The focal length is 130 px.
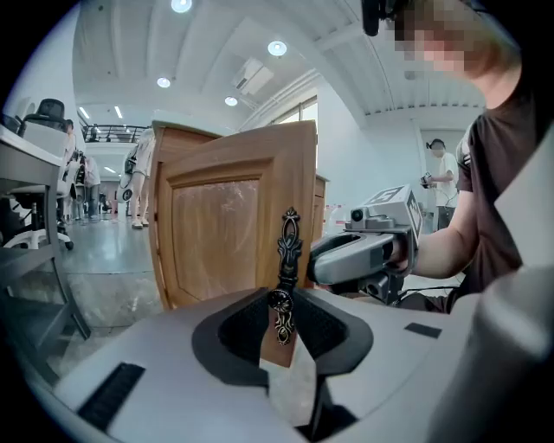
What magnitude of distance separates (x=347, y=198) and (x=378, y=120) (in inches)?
74.36

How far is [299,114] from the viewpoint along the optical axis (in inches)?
151.03

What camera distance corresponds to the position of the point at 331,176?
2.93 meters

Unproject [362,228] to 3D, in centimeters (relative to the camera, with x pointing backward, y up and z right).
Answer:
(-17.7, -0.9, 12.5)

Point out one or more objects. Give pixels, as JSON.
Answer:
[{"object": "dark ornate door handle", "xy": [286, 260]}]

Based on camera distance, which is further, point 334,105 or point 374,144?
point 334,105

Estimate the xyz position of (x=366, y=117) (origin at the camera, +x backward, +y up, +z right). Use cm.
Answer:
(-210.3, 235.8, 194.8)

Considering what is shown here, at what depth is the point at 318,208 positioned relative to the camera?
531 millimetres

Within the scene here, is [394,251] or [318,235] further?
[318,235]

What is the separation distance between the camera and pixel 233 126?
558.5 cm

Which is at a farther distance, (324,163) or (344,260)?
(324,163)

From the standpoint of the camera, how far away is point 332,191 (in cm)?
292.6

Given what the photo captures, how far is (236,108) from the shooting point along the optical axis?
5183 mm

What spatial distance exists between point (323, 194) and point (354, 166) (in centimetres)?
268.2

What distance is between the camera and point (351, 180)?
259.2 centimetres

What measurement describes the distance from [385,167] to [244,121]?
686.9 cm

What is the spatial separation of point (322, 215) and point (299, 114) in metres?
5.15

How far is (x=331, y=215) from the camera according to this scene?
2129 mm
